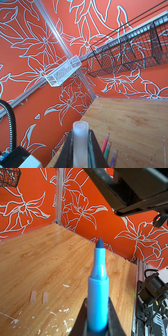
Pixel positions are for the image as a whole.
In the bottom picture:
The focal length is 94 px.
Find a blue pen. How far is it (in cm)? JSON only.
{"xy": [98, 284], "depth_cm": 6.1}
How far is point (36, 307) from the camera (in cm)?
31.9
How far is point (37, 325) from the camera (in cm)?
28.6
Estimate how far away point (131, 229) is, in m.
0.64
